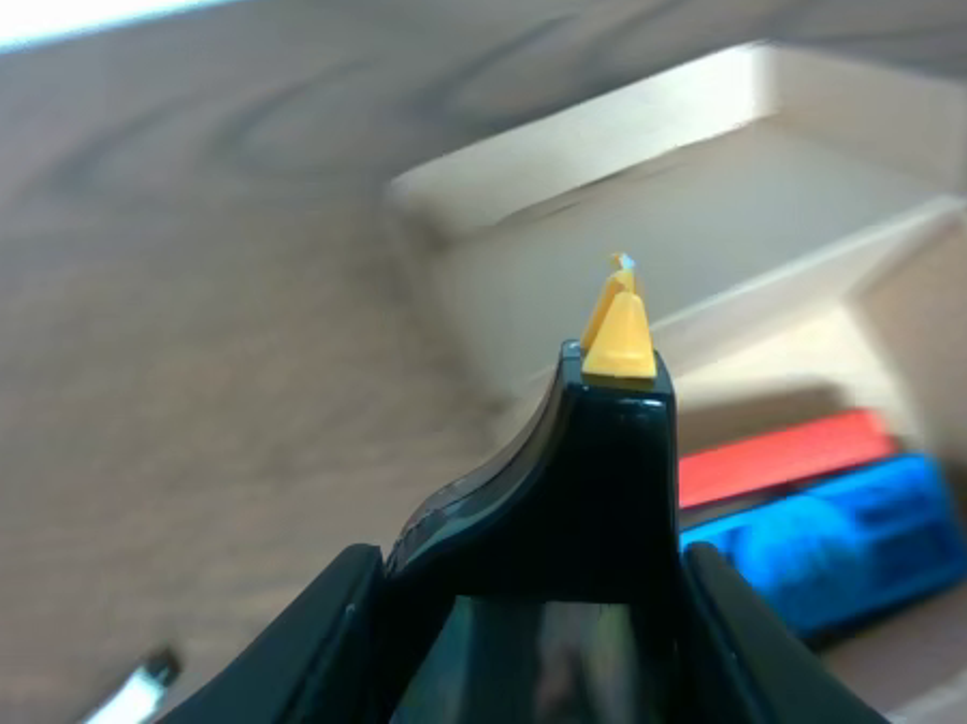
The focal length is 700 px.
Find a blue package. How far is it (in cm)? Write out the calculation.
Position in the image: (858, 544)
Edges: (806, 490), (851, 619)
Apparent size = √((851 - 806)² + (619 - 490)²) = 137 px
Actual size ≈ 5.4 cm
Depth = focal length · actual size / apparent size = 700 · 5.4 / 137 = 27.6 cm
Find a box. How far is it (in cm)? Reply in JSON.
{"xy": [776, 168], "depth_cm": 37.1}
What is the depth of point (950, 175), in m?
0.370
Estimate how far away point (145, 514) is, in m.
0.324
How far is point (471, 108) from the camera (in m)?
0.386
